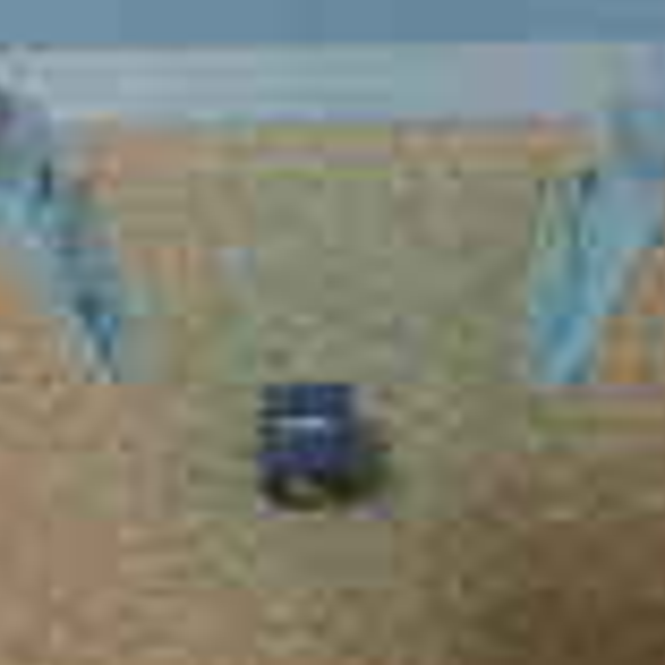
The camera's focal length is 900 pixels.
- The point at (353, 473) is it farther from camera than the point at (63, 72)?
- No
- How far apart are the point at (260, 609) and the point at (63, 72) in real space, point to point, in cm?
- About 29.2 cm
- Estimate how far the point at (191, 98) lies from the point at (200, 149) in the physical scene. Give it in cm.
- About 2.8 cm
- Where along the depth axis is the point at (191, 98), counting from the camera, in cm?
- About 45.8 cm
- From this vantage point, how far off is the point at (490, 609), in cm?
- About 31.6 cm
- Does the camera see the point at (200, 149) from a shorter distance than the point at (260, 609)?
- No
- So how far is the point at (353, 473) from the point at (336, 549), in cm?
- About 3.3 cm
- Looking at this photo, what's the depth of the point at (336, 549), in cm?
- About 33.2 cm
